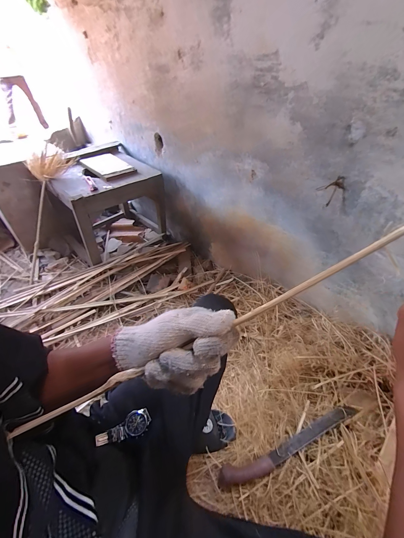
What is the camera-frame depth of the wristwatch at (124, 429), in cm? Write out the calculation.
Edges: (96, 446), (147, 411)
Real span across the line of sight ≈ 10.4 cm
Span in the image = sqrt((147 - 96)^2 + (446 - 411)^2) = 62 px
Focal length ≈ 240 px
Depth = focal length * real span / span in the image = 240 * 10.4 / 62 = 40.3 cm
